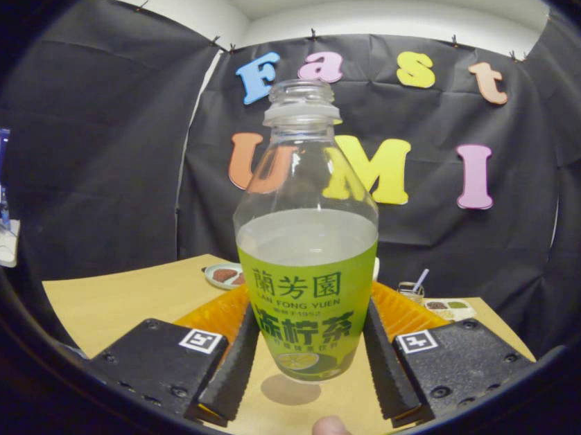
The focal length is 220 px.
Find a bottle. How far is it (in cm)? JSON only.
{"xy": [306, 215], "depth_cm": 8.1}
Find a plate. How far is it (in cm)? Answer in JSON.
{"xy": [235, 267], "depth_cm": 76.2}
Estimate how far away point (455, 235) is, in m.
0.701
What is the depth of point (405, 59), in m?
0.804
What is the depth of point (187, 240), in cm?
101.9
